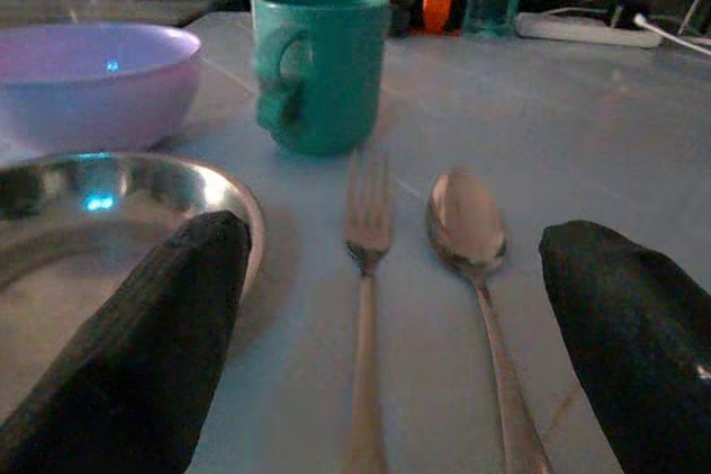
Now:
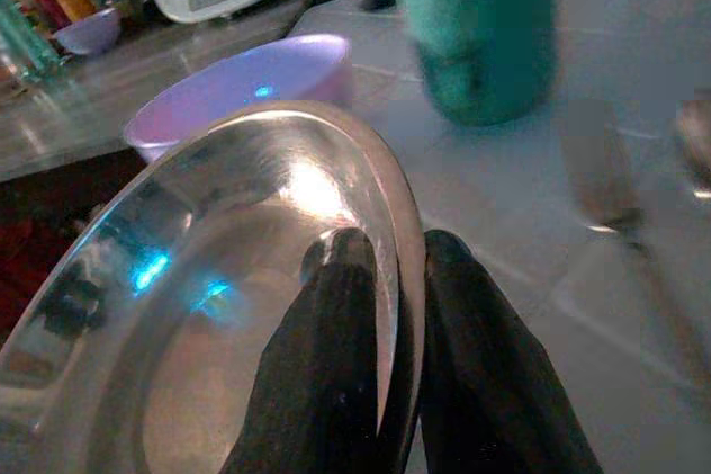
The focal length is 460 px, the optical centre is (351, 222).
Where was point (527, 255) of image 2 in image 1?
[286, 263]
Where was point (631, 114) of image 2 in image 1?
[417, 176]
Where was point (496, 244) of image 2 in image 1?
[266, 250]
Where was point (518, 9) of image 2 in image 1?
[342, 64]
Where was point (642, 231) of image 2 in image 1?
[378, 263]
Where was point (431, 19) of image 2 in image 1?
[268, 48]
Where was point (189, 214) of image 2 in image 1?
out of view
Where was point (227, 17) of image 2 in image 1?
out of view
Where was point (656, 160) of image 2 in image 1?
[415, 214]
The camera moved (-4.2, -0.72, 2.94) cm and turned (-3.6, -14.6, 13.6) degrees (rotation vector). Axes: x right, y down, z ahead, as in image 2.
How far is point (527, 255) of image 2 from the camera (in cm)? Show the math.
In image 1: (286, 263)
Lens distortion: small
Corrected for the turn = (286, 263) rotated by (3.6, 14.6, -13.6) degrees = (411, 234)
Disparity in x = 411 - 527 = -116 px
Pixels from centre = 411 - 351 = 60 px
Depth = (focal length * move right - pixels from centre * move ahead) / disparity = (460 * (-4.2) - 60 * 2.94) / (-116) = (-1932 - 176.4) / (-116) = -2108.4 / (-116) = 18.2 cm
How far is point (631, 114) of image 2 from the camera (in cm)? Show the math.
In image 1: (417, 176)
Lens distortion: small
Corrected for the turn = (417, 176) rotated by (3.6, 14.6, -13.6) degrees = (526, 112)
Disparity in x = 526 - 631 = -105 px
Pixels from centre = 526 - 351 = 175 px
Depth = (focal length * move right - pixels from centre * move ahead) / disparity = (460 * (-4.2) - 175 * 2.94) / (-105) = (-1932 - 514.5) / (-105) = -2446.5 / (-105) = 23.3 cm
